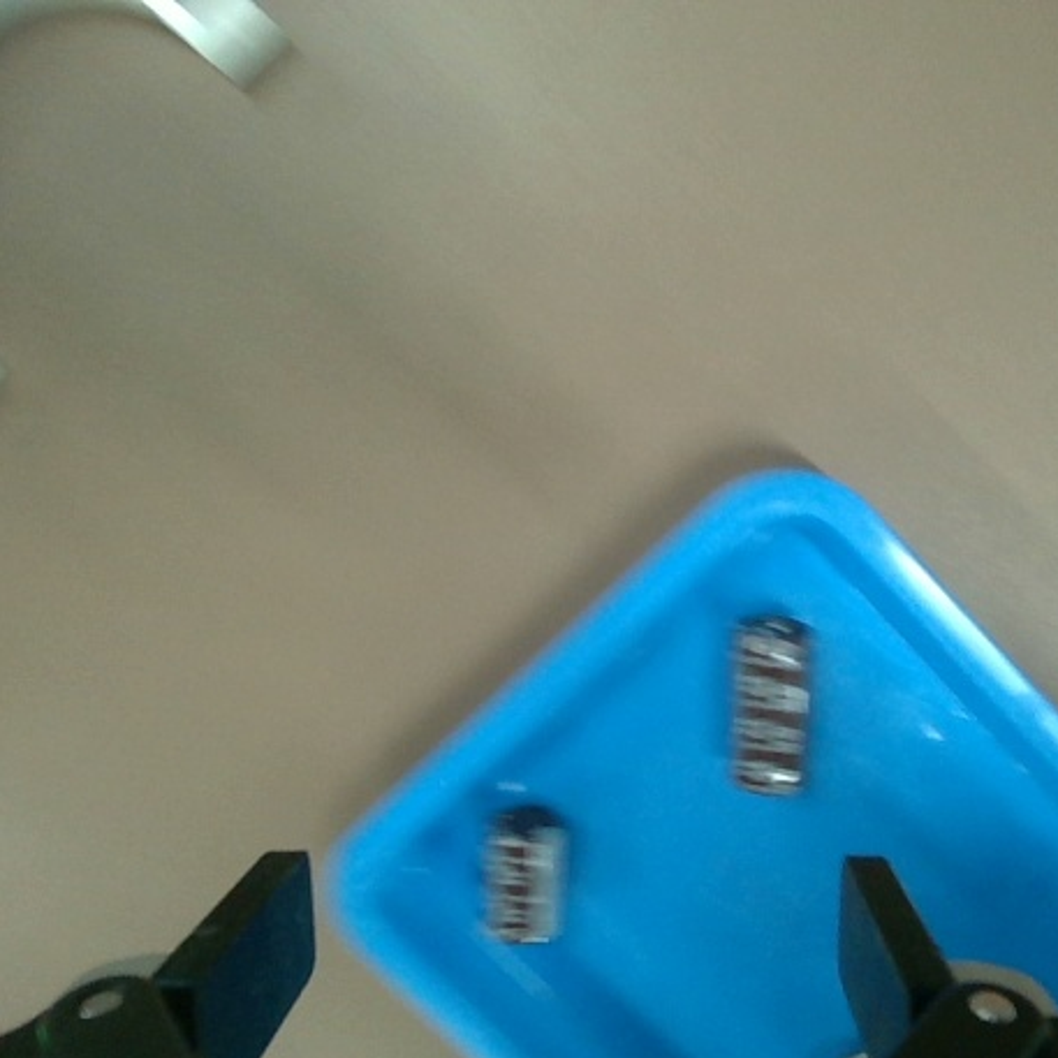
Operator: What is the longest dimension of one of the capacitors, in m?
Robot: 0.051m.
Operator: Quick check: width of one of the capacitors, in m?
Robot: 0.030m.
